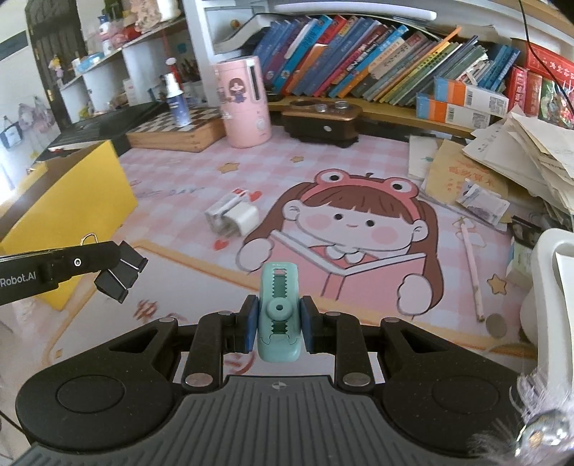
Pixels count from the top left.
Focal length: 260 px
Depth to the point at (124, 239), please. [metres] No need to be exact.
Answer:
0.32 metres
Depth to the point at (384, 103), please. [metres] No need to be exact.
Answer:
0.47 metres
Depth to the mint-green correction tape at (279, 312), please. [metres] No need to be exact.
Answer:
0.12 metres
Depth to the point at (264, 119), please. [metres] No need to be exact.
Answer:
0.44 metres
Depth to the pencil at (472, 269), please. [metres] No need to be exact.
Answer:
0.21 metres
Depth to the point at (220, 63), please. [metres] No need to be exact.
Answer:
0.36 metres
